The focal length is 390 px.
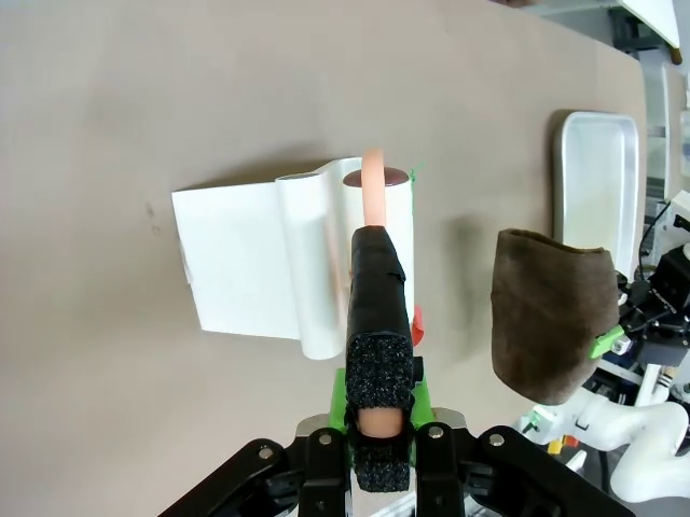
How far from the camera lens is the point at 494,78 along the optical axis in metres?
0.36

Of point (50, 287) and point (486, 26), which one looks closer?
point (50, 287)

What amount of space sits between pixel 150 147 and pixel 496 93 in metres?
0.34

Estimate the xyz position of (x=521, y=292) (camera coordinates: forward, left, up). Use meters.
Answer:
(0.326, -0.157, -0.025)

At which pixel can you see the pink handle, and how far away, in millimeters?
[373, 177], 194 millimeters

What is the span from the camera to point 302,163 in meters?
0.28

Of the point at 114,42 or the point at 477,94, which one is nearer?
the point at 114,42

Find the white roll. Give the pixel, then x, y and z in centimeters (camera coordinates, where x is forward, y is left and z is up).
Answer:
(325, 270), at (21.2, 1.1, -0.3)

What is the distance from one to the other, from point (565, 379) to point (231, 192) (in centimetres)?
32.1

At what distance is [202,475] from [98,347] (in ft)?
0.51

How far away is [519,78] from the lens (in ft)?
1.25

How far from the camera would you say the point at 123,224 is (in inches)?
9.11

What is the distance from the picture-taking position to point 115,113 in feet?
0.69

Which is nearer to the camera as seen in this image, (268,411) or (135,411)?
(135,411)

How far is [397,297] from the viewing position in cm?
11.9

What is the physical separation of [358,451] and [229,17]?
27.3 cm

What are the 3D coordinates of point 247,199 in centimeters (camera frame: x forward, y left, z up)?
(22.4, 5.8, 3.8)

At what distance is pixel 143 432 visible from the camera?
26.8cm

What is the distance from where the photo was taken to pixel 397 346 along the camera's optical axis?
103 millimetres
